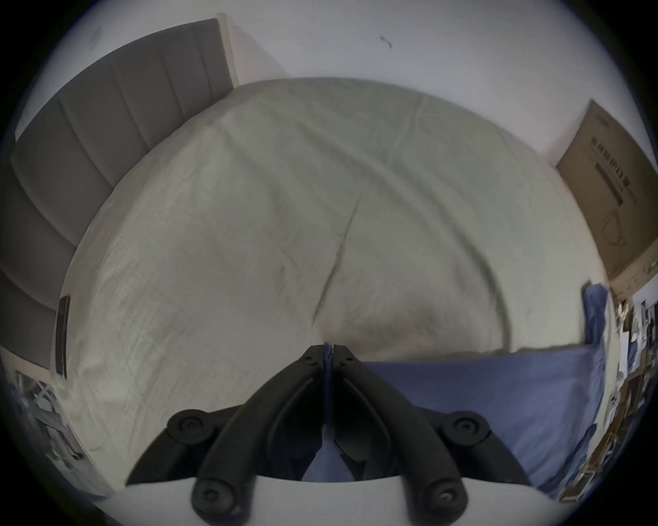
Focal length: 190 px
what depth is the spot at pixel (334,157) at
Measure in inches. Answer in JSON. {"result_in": 8.7}
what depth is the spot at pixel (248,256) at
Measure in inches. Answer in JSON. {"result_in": 6.2}
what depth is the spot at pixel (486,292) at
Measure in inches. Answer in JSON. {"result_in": 5.7}
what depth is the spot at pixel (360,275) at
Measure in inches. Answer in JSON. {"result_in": 6.0}
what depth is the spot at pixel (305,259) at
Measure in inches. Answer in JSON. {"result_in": 6.2}
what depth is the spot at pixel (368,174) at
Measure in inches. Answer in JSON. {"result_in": 8.1}
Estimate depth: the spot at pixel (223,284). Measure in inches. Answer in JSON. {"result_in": 5.8}
